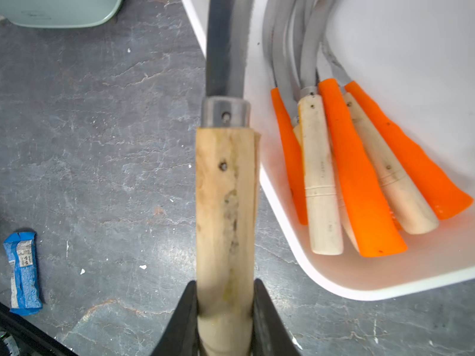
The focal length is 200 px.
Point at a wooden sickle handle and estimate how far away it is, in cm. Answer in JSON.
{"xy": [227, 147], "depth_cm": 6.2}
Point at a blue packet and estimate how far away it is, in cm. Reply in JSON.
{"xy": [19, 245], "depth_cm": 33.7}
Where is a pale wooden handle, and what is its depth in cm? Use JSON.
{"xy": [415, 215], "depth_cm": 16.3}
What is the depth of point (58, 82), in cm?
31.8
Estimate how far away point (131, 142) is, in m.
0.288
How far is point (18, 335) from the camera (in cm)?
35.8
